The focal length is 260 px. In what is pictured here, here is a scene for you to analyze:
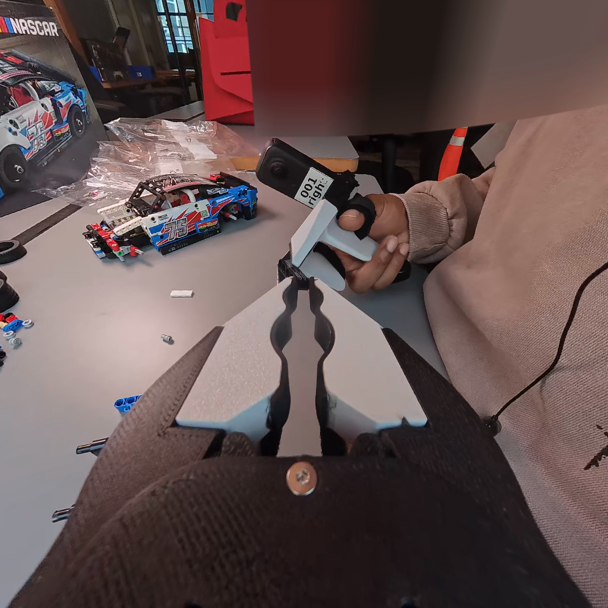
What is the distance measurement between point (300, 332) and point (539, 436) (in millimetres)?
190

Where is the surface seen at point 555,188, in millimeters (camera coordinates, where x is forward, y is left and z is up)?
(172, -170, 78)

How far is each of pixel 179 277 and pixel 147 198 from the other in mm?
170

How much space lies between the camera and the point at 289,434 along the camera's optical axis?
190 mm

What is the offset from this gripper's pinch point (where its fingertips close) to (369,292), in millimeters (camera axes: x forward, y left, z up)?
(158, -80, -1)

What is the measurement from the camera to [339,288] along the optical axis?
22.3cm

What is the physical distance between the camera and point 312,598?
3.7 cm

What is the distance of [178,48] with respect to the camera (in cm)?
391.3

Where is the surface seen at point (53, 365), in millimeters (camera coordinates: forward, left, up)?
(229, 225, -55)

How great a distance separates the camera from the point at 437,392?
0.236 ft

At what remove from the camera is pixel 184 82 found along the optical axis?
3519 mm

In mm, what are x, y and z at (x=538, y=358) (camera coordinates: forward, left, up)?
(163, -150, -35)

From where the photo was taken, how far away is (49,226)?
0.417 m

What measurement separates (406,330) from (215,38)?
1.011 m

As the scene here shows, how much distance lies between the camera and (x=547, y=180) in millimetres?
181

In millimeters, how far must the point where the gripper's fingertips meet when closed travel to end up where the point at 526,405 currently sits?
169

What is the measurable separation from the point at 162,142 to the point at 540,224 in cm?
62.3

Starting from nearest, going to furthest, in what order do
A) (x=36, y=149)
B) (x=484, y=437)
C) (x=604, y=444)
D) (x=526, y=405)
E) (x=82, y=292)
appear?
(x=484, y=437) < (x=604, y=444) < (x=526, y=405) < (x=82, y=292) < (x=36, y=149)

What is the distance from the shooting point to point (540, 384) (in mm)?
161

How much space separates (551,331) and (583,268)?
4.0cm

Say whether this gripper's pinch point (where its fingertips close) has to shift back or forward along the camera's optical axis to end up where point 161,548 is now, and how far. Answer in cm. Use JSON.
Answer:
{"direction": "back", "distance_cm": 11.1}

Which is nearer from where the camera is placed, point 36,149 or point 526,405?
point 526,405

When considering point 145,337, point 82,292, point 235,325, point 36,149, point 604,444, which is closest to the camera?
point 235,325

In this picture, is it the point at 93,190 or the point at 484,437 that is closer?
the point at 484,437

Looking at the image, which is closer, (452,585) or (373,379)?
(452,585)

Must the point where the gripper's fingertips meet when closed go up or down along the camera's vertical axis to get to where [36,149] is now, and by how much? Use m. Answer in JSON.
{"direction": "up", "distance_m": 0.262}

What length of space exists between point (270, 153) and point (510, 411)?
0.982ft
